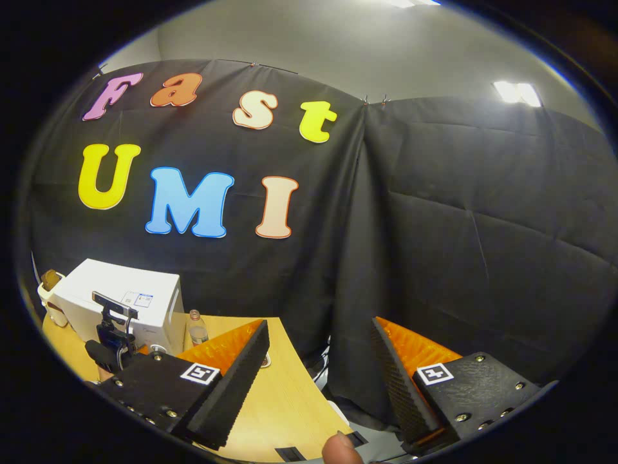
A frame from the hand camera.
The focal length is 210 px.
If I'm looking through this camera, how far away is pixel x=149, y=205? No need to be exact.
Estimated at 0.61 meters.

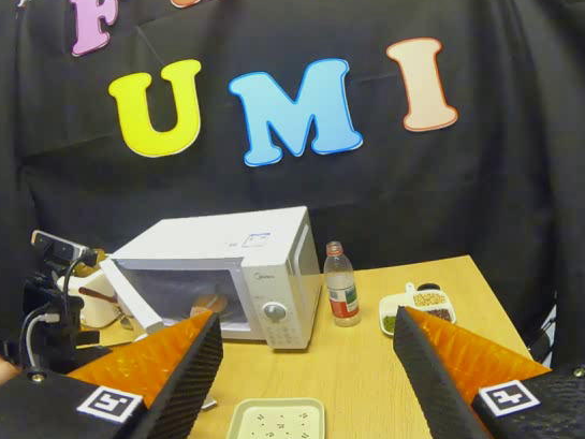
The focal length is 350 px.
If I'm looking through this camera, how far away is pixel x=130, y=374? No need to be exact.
Estimated at 0.10 meters.

